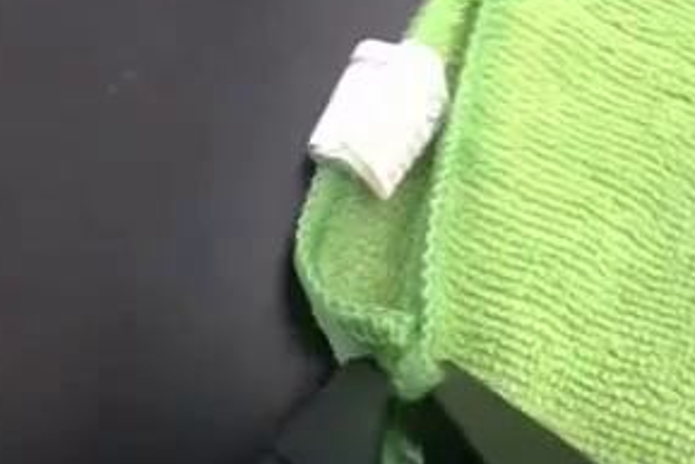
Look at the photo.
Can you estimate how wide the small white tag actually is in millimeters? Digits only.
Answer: 18
